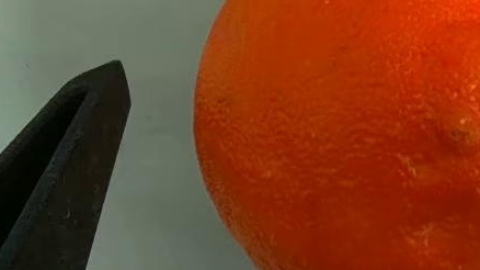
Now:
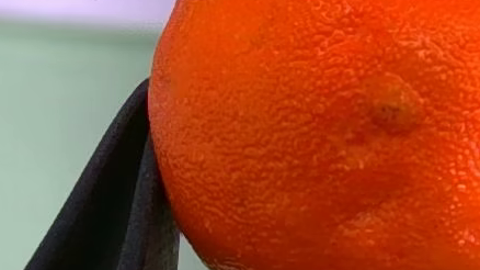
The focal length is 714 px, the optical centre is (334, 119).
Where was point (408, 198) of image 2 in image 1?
moved
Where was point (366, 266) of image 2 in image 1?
on the gripper
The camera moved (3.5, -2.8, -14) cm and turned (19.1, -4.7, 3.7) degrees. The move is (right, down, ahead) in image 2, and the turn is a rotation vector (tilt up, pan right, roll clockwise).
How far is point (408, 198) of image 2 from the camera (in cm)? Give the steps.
In image 1: it moved, so can't triangulate
Depth: about 7.7 cm
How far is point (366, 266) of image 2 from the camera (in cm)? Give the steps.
In image 1: it moves with the camera, so can't triangulate
Depth: about 7.9 cm
